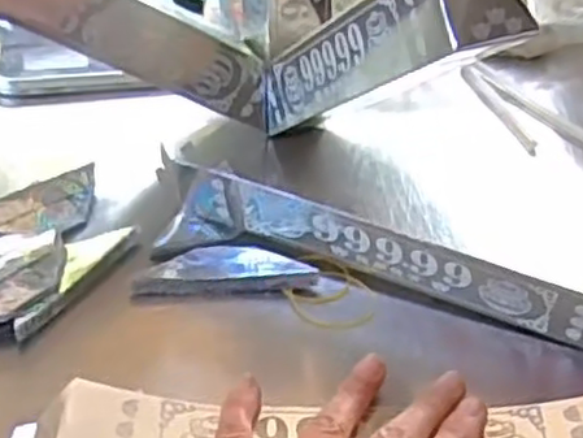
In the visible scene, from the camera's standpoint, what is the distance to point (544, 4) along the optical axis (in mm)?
678

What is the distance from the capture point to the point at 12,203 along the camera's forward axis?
45.0 centimetres

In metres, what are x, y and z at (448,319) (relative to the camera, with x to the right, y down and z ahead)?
(0.077, 0.048, 0.422)

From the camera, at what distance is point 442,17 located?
34.2cm

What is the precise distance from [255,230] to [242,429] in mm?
131

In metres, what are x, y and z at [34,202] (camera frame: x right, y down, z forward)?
(-0.130, -0.009, 0.455)

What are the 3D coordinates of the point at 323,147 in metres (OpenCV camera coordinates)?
(0.021, -0.045, 0.548)

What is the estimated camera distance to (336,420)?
342mm

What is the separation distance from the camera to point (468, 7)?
339 millimetres

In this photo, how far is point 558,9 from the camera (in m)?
0.687

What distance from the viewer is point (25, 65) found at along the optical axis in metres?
0.580

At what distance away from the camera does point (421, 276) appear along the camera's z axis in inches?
16.38

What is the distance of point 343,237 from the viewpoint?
0.420 meters

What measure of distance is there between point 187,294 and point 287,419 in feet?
0.307
